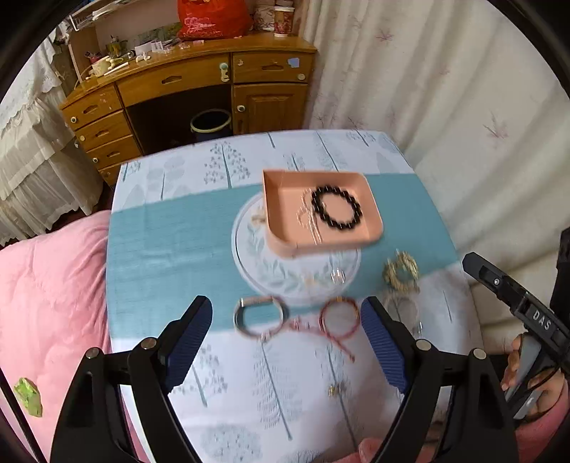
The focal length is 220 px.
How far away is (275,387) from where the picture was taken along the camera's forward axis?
246 mm

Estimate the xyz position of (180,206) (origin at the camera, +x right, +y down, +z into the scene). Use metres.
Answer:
(-0.175, -0.060, 0.342)

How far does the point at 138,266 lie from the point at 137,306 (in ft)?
0.208

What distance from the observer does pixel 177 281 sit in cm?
29.1

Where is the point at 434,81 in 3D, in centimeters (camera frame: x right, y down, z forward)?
(34.6, -36.6, 30.9)

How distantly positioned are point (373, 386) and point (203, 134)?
1.272 meters

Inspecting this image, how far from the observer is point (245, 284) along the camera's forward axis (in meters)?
0.302

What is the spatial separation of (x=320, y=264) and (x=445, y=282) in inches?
10.21

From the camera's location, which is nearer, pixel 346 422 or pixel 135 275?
pixel 346 422

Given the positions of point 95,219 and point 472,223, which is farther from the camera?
point 95,219

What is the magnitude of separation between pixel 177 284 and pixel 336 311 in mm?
234

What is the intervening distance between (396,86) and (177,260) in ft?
2.167

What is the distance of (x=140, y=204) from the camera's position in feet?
1.102

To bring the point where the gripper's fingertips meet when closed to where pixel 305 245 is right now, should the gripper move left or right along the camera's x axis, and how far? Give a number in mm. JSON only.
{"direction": "right", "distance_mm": 28}

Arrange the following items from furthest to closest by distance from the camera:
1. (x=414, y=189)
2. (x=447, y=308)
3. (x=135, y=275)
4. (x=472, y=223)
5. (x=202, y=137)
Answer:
(x=202, y=137) → (x=414, y=189) → (x=472, y=223) → (x=447, y=308) → (x=135, y=275)

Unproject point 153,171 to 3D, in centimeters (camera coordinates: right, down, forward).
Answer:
(-26.1, -13.9, 36.7)

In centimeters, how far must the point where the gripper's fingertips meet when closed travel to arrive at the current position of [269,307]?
17.2

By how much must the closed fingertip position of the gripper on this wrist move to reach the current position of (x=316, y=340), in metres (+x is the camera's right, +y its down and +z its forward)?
(0.045, 0.101, 0.148)

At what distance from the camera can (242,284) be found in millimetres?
301

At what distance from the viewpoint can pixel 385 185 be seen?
0.409 meters

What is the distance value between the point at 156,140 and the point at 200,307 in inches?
52.59

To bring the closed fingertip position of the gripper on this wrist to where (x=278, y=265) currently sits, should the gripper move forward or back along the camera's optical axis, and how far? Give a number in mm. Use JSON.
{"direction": "forward", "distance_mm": 188}

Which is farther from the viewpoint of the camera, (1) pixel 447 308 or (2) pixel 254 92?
(2) pixel 254 92

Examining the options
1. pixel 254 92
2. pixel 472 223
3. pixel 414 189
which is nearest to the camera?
pixel 472 223

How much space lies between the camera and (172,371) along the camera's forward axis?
6.4 centimetres

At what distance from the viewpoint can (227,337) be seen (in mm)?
268

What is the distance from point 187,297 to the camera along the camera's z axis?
0.284m
